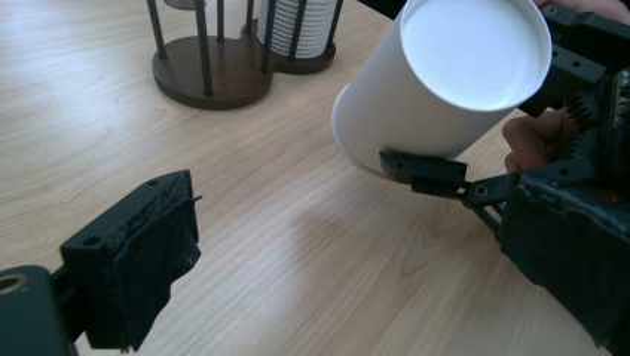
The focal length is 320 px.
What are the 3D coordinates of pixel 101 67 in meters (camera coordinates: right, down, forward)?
(-0.187, -0.097, 0.282)

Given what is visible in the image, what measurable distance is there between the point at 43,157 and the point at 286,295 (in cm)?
18.4

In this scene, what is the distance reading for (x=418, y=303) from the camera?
199mm

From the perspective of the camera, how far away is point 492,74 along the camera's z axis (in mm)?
127

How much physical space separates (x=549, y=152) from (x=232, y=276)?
0.201 m

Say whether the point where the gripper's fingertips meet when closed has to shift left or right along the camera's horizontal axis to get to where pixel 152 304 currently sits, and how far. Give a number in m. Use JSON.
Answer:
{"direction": "left", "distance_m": 0.047}

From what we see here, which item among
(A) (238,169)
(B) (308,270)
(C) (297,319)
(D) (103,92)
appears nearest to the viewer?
(C) (297,319)

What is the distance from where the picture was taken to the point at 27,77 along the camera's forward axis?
0.256 meters

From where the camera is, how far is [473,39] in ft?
0.425

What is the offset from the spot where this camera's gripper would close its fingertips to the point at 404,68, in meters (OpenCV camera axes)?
(0.025, -0.050, 0.014)

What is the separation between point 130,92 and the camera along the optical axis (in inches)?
10.58

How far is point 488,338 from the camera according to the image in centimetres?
19.2

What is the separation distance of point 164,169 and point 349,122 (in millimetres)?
136

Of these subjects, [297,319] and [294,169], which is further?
[294,169]

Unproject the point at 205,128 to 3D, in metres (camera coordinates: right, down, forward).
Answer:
(-0.087, -0.040, 0.260)

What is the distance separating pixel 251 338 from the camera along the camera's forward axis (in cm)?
16.7

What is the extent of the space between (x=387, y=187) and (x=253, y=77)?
0.157 m

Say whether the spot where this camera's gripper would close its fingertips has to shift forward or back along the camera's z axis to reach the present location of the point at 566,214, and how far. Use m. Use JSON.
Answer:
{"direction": "back", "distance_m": 0.043}

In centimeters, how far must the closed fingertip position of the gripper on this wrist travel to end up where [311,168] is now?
14.3

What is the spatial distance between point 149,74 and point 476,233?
0.307 metres

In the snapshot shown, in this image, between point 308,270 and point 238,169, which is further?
point 238,169

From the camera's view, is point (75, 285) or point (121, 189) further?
point (121, 189)

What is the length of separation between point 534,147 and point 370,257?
0.393 feet

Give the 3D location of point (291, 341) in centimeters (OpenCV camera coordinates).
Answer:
(-1.1, 8.8, 17.0)

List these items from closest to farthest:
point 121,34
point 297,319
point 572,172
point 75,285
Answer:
point 75,285 < point 572,172 < point 297,319 < point 121,34

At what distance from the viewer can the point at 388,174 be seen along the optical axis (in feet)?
0.536

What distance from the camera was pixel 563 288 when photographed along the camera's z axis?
72mm
